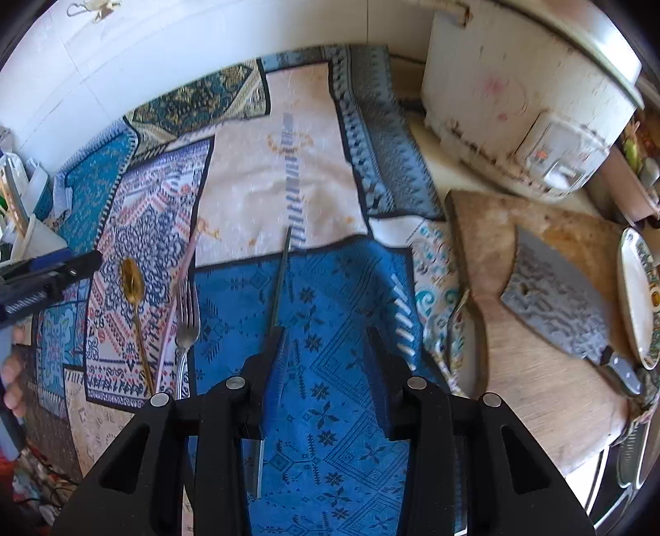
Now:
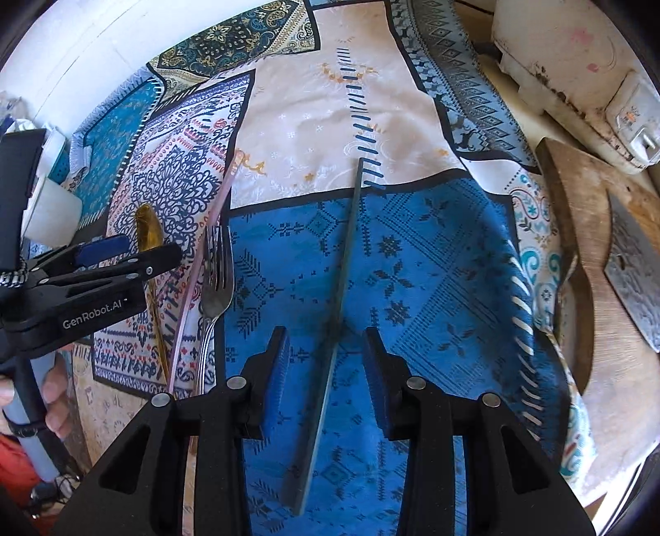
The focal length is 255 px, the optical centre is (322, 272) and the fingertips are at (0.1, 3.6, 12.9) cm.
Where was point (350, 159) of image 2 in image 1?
[281, 228]
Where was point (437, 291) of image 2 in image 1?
[342, 326]
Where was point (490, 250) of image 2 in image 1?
[381, 295]
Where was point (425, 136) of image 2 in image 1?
[339, 205]
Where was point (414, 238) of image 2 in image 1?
[326, 287]
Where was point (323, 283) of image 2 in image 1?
[261, 322]
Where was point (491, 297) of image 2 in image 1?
[383, 329]
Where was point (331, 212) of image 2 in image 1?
[266, 270]
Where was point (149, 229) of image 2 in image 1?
[132, 278]
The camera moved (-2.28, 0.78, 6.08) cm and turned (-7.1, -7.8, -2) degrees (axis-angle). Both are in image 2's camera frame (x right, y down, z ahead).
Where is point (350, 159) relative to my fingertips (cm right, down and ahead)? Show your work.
In image 1: (281, 228)
Lens distortion: too large to triangulate
Depth ≈ 15.9 cm
Right of the camera ≈ 1.8 cm
Down from the camera ≈ -7.6 cm
From the fingertips = (right, down, depth) − fingertips = (1.8, -7.6, 15.9) − (0.1, 3.6, 12.9) = (1.7, -11.2, 3.0) cm
Would the fingertips close on that exact spot? no
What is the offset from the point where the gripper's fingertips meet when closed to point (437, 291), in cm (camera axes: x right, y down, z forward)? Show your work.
In image 1: (342, 326)
Lens distortion: too large to triangulate
Depth ≈ 12.9 cm
Right of the camera ≈ 6.3 cm
Down from the camera ≈ 1.0 cm
From the fingertips = (right, down, depth) − fingertips = (6.3, 1.0, 12.9) − (0.1, 3.6, 12.9) = (6.2, -2.6, 0.0) cm
Would the fingertips close on that exact spot? no
